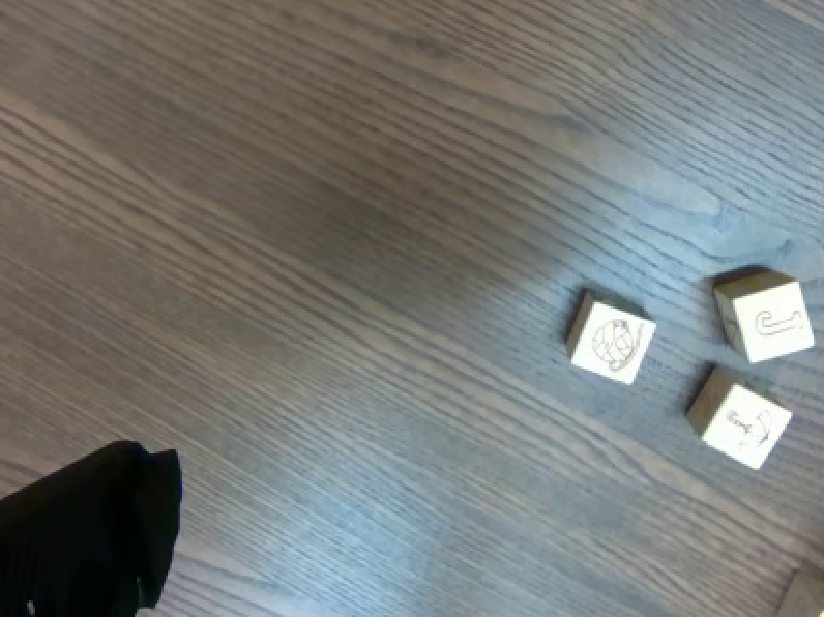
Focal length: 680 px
What advance is still needed to bring the fingertips level with the small wooden cube at <738, 419> (inches)? Return JSON. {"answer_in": 6.4}
Gripper needs to go left or right to reach the small wooden cube at <738, 419>? Return JSON. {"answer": "right"}
